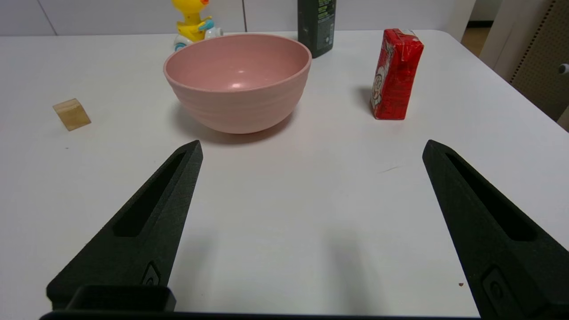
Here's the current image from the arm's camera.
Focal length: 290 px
The camera is separated from the small light-tan wooden cube near (71, 114) by 33.3 cm.
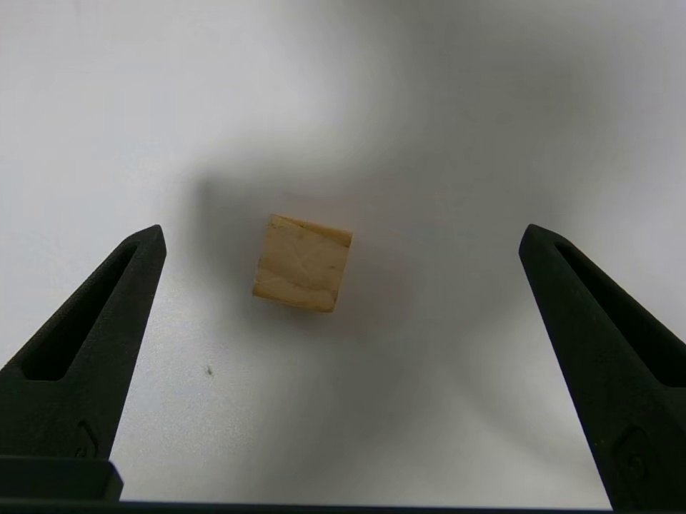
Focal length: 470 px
The camera is separated from pixel (252, 42) by 16.1 cm.
